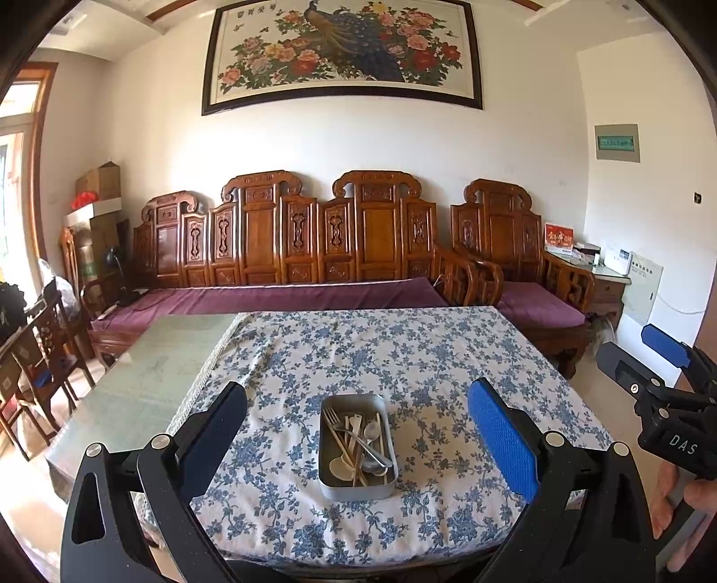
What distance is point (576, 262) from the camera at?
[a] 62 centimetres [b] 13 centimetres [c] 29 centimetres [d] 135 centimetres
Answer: d
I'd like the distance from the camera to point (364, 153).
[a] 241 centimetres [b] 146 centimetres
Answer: b
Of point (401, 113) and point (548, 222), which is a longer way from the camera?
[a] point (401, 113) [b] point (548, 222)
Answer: b
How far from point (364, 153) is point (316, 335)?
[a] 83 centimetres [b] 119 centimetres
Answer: b
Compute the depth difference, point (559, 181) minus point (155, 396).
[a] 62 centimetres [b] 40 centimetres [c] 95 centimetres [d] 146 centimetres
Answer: c
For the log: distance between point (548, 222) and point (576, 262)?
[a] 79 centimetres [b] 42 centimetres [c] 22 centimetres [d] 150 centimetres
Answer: b
